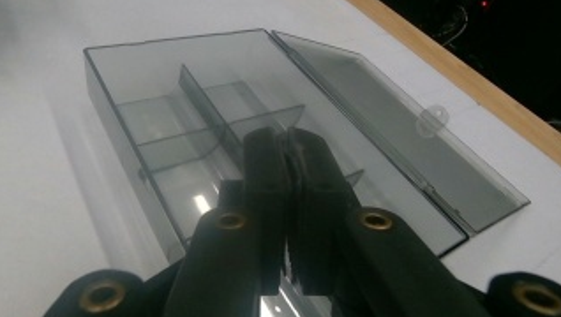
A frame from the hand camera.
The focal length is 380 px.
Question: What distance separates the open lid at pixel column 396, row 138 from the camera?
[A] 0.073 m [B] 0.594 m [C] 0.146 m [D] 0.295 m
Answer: D

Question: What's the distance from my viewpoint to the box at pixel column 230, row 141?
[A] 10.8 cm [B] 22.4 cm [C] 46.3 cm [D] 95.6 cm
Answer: B

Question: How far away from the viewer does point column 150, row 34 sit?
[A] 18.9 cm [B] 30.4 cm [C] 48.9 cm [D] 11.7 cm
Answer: B

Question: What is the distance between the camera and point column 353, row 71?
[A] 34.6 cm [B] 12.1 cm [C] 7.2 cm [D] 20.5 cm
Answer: A

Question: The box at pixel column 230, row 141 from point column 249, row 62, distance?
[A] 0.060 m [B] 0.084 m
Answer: B

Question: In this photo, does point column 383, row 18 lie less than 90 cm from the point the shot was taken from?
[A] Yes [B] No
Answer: A

